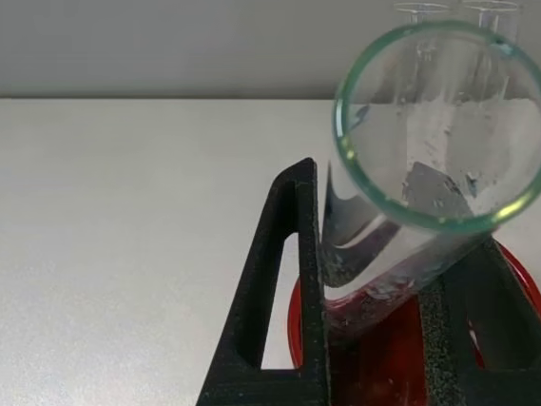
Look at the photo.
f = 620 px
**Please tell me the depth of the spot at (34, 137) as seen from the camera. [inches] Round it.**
It's about 14 inches away.

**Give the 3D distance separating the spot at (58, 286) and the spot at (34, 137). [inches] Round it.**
4 inches

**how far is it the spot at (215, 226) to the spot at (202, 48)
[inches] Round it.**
Around 4 inches, point to point.

